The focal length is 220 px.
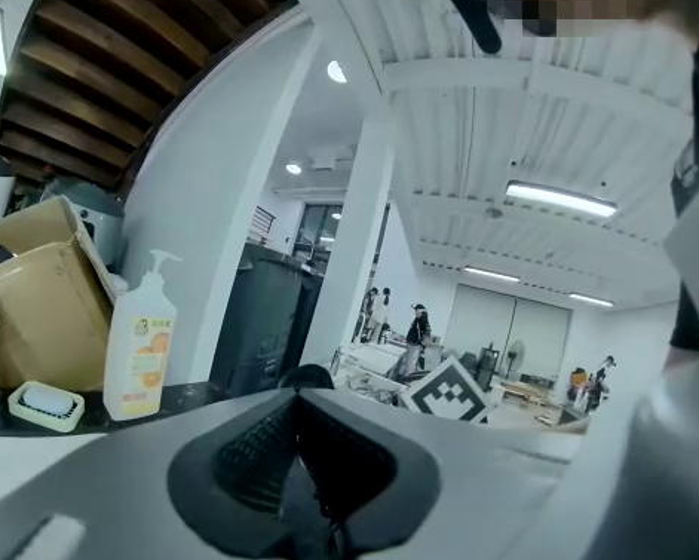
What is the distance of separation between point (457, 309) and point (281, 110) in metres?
5.24

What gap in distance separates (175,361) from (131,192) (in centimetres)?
193.5

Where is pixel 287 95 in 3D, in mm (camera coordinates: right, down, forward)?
(-250, -866, 846)

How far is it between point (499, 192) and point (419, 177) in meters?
1.03

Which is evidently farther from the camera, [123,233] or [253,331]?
[123,233]

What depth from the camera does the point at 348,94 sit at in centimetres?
224.8

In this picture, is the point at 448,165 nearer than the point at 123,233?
No

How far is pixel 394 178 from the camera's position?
8.674 ft

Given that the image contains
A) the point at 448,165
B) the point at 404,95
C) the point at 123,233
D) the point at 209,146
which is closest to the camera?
the point at 209,146

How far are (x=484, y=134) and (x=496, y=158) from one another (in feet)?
1.20

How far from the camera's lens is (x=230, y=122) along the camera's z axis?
913 millimetres

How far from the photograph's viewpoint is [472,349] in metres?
4.87

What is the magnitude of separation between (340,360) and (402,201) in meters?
2.58

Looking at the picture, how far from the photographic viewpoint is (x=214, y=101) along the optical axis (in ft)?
3.56

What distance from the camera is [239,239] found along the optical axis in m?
0.79

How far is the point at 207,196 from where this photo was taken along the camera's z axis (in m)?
0.84

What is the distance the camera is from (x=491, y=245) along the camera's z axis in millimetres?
4144

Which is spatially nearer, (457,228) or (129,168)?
(129,168)

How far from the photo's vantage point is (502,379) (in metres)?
4.53

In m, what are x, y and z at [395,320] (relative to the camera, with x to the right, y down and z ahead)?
(1.064, 0.909, 5.148)

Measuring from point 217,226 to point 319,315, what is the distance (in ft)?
3.04

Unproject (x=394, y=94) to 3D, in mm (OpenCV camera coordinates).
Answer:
(450, -1583, 1642)

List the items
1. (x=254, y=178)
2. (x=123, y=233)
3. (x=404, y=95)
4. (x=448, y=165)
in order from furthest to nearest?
(x=448, y=165) > (x=404, y=95) > (x=123, y=233) > (x=254, y=178)
